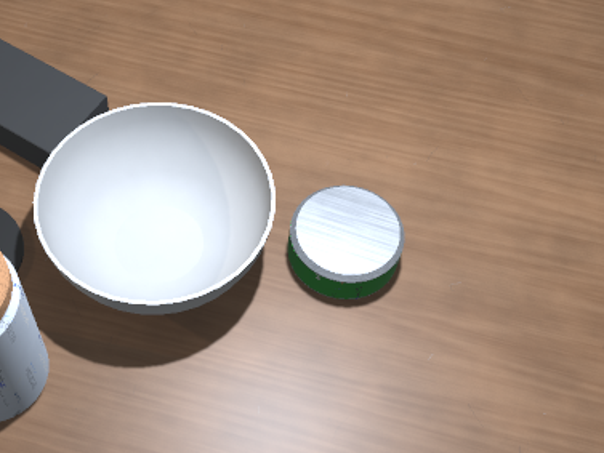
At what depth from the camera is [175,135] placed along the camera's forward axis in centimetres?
70.9

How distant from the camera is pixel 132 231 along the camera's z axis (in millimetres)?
703

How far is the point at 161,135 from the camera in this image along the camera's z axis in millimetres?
709

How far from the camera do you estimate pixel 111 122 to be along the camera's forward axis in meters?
0.69

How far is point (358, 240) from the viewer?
0.68 metres

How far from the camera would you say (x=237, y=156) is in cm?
69.5

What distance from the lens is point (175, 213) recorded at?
715 millimetres

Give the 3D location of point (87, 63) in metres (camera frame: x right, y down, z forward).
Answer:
(-0.191, -0.145, 0.795)

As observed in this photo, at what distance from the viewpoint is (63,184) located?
676 millimetres

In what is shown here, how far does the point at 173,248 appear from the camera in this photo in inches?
27.48

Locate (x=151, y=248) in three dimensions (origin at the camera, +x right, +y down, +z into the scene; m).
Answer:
(-0.117, 0.017, 0.696)
